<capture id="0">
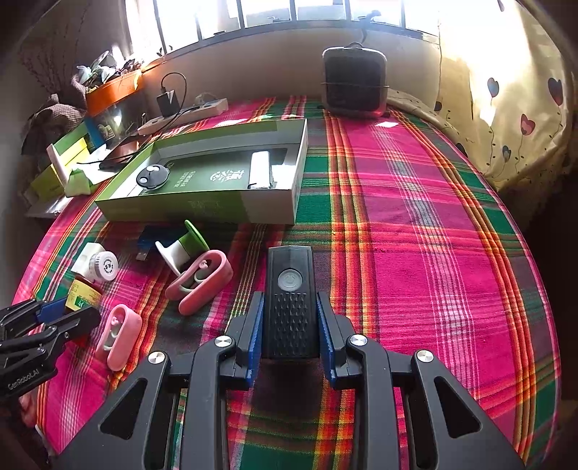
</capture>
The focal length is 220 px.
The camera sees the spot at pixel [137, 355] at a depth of 11.3 cm.
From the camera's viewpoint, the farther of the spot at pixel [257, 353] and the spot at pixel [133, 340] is the spot at pixel [133, 340].
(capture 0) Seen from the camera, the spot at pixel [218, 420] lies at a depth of 4.4 cm.
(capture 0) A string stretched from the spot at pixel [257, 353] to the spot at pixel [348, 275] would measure 8.1 cm.
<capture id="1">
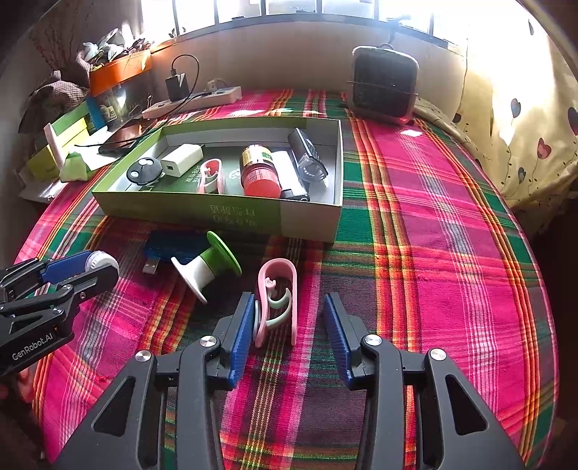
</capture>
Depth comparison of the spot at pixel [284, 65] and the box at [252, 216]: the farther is the spot at pixel [284, 65].
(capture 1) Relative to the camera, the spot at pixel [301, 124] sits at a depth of 22.4 cm.
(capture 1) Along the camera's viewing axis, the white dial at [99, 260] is 11.6 cm out.
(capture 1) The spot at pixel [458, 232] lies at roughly 15.7 cm from the camera.
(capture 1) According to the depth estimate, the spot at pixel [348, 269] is 14.0 cm from the camera.
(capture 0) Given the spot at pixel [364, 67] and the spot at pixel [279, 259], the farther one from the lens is the spot at pixel [364, 67].
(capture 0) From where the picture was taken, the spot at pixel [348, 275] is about 14.1 cm away.
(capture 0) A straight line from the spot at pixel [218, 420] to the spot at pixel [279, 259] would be 9.1 cm long.
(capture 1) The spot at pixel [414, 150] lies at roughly 25.1 cm from the camera.
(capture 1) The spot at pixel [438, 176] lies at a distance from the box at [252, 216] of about 22.1 cm.
